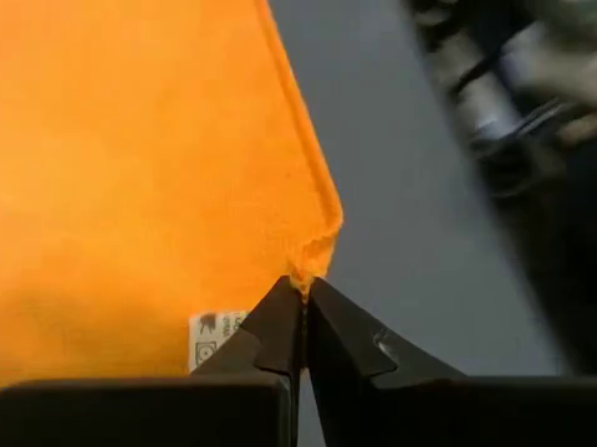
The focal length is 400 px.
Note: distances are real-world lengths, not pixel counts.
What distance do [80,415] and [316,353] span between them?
0.196 ft

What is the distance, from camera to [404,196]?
1.219 ft

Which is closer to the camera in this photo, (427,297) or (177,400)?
(177,400)

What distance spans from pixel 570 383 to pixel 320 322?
0.050 m

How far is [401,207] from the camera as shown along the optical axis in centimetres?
36.1

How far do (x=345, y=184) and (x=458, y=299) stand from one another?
131mm

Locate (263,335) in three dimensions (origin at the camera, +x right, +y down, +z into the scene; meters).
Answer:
(-0.006, 0.020, 0.071)

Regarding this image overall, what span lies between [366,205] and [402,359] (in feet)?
0.923

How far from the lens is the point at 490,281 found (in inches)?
14.51

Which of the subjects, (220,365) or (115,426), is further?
(220,365)

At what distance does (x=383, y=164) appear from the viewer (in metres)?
0.381

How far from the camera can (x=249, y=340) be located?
0.069 meters

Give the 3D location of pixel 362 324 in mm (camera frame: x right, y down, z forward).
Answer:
(12, 19, 77)

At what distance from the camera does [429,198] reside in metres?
0.390

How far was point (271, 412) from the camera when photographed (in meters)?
0.036

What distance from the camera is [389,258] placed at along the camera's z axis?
32.2 cm

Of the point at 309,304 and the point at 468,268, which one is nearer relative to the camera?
the point at 309,304
